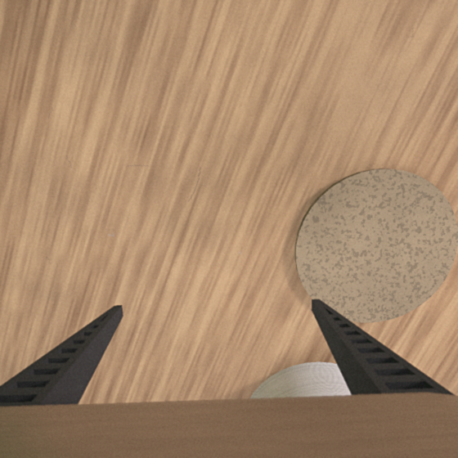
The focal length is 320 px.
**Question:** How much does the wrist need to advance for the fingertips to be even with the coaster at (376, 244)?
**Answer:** 2.0in

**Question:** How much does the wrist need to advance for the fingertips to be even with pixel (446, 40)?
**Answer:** 2.1in

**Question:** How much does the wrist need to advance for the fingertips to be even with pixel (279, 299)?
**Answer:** 2.3in

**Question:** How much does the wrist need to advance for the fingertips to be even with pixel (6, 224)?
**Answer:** 2.3in

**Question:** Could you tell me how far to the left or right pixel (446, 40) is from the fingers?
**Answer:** 5.0in right

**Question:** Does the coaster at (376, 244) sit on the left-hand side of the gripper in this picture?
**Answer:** no

